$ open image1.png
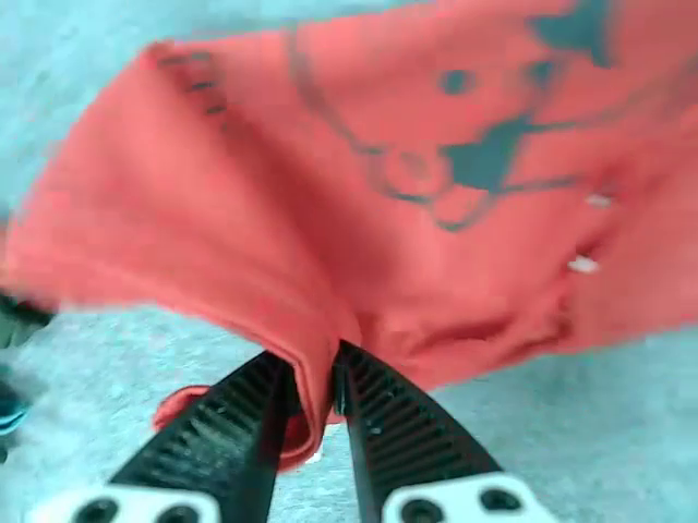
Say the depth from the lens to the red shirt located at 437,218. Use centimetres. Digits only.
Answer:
17.3
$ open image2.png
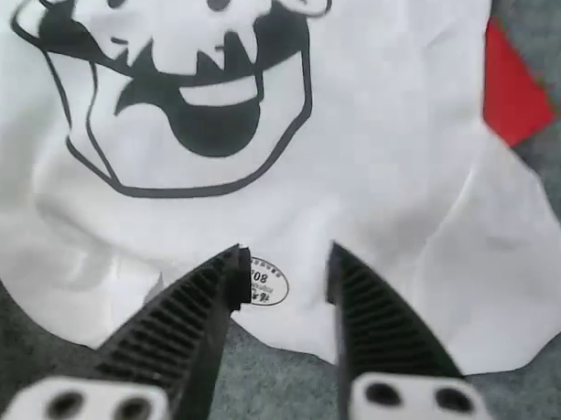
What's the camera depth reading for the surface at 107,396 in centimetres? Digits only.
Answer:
7.4
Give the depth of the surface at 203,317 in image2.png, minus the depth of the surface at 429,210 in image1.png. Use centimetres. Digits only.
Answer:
-7.2
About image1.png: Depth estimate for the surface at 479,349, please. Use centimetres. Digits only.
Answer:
18.6
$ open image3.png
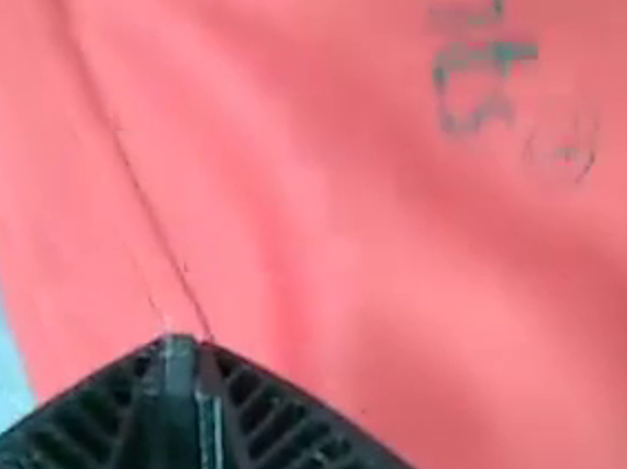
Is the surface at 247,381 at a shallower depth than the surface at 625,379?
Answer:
yes
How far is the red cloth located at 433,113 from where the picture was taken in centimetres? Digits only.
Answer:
17.0
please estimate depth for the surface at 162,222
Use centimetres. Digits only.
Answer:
17.2
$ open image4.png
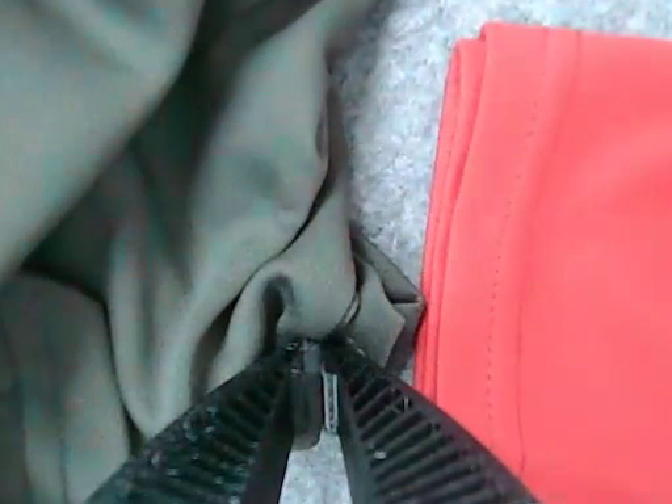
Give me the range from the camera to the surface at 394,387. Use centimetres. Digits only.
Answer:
10.5
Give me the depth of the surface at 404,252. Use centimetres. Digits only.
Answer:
12.0
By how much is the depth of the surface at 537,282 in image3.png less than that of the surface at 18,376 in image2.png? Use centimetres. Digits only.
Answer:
5.6
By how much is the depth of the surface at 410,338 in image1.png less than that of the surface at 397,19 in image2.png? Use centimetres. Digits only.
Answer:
3.7
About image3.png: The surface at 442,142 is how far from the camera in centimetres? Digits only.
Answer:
17.1
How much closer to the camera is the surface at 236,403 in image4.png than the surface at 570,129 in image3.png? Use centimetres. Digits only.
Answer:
7.0
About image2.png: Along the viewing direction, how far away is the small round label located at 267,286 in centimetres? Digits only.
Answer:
21.0
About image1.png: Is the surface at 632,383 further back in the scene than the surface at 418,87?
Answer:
yes
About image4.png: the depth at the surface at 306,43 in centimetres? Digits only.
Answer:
10.6
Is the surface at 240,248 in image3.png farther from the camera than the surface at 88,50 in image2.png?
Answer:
no
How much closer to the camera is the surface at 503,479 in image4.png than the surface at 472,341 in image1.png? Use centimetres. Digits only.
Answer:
10.1
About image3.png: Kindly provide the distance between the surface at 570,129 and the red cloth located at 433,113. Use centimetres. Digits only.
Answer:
2.3
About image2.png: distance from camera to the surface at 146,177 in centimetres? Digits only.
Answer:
22.4
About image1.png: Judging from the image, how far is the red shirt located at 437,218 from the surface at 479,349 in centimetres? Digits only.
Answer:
5.3
